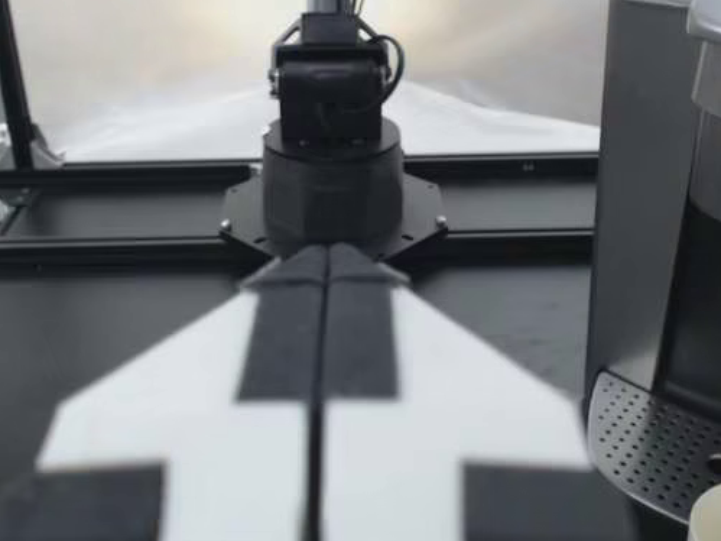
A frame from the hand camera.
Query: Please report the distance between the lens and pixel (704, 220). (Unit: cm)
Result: Around 52.8 centimetres.
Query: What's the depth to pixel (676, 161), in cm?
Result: Around 51.0 centimetres.
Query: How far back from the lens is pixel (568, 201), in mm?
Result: Around 907 millimetres.
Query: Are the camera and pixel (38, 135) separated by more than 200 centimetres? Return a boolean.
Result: False
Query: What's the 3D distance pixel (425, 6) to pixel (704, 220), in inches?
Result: Around 26.6 inches.
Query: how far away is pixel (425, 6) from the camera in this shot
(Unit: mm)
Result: Around 1127 millimetres.
